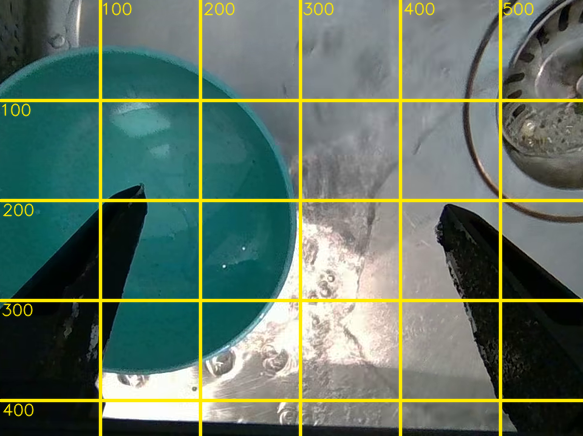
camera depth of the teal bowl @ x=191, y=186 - 6.8 inches
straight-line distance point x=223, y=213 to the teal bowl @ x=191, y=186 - 0.7 inches
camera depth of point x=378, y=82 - 7.0 inches
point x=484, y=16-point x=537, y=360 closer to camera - point x=537, y=360
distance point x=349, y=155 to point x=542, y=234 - 4.1 inches
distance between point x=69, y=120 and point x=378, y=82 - 5.2 inches
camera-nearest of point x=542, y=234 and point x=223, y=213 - point x=223, y=213
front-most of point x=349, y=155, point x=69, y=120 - point x=69, y=120
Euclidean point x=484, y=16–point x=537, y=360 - 6.1 inches
